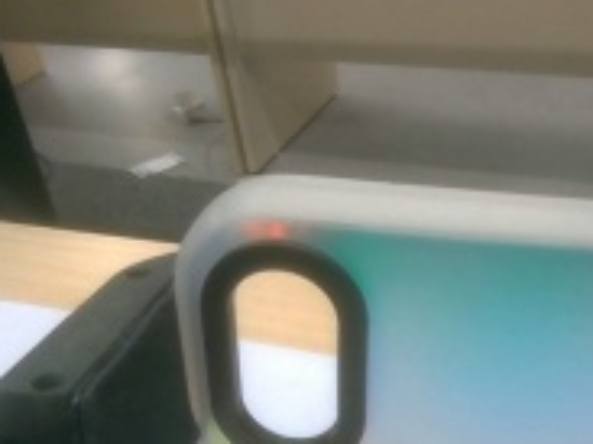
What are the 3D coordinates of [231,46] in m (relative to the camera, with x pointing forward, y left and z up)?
(1.717, 0.144, 0.412)

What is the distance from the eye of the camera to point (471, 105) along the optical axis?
2.120 meters

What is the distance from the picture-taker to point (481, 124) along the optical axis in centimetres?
200.5

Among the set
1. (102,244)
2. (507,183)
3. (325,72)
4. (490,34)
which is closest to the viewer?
(102,244)

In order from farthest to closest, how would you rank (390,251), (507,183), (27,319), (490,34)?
(507,183) > (490,34) > (27,319) > (390,251)

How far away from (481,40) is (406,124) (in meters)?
0.588

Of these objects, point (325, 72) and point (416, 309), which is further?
point (325, 72)

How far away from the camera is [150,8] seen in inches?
68.59

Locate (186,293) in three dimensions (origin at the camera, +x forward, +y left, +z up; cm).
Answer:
(8.0, 1.2, -0.8)

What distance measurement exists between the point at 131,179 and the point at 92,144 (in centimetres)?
30.5

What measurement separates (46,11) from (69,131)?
0.509m

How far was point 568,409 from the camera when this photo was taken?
2.94 inches

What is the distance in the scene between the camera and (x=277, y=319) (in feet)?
1.347

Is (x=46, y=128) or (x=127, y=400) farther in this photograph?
(x=46, y=128)

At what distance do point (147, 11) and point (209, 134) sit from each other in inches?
18.71

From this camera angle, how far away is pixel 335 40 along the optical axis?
161.4 cm

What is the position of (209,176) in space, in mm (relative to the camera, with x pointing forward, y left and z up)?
(1926, 221, 119)

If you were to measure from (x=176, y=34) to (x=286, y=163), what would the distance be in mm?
432

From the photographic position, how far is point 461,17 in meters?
1.469

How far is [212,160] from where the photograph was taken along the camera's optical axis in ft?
6.577

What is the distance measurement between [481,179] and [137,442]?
1746mm

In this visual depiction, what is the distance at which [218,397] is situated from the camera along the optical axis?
8.4 cm

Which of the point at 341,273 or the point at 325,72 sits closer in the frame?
the point at 341,273
